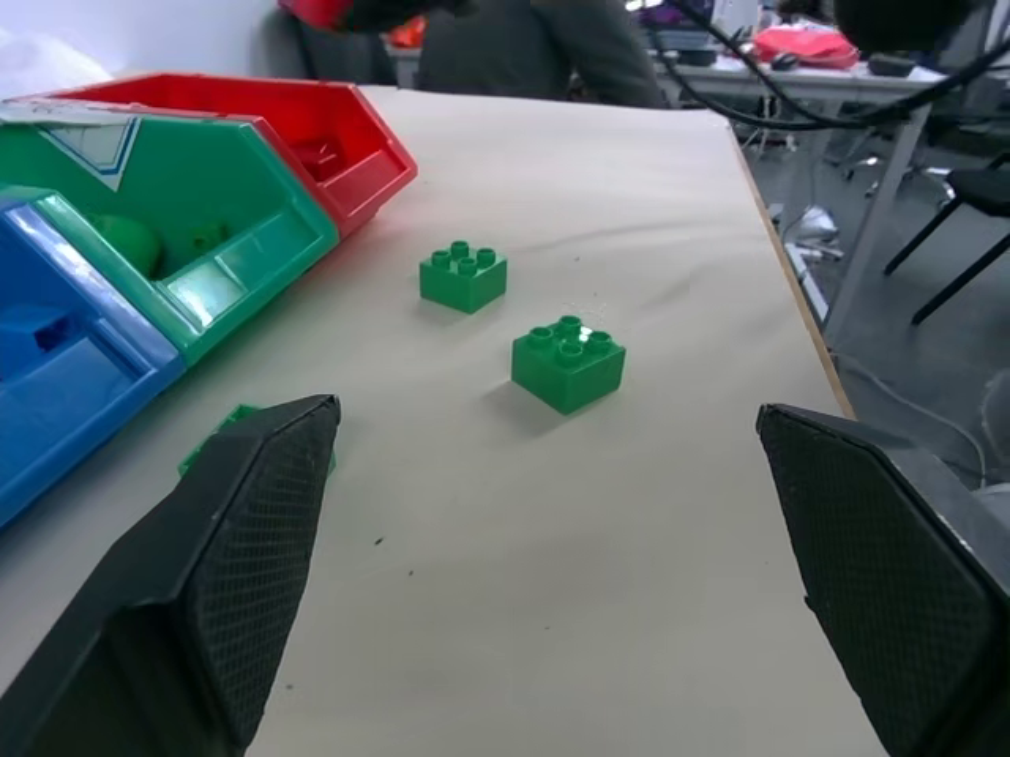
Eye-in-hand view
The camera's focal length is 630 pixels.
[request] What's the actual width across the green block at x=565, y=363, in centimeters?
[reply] Approximately 4.0 centimeters
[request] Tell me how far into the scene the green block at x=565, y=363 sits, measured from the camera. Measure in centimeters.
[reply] Approximately 23.1 centimeters
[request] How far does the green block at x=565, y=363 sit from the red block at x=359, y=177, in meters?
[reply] Approximately 0.186 meters
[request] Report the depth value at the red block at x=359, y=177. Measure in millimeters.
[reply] Approximately 344 millimeters
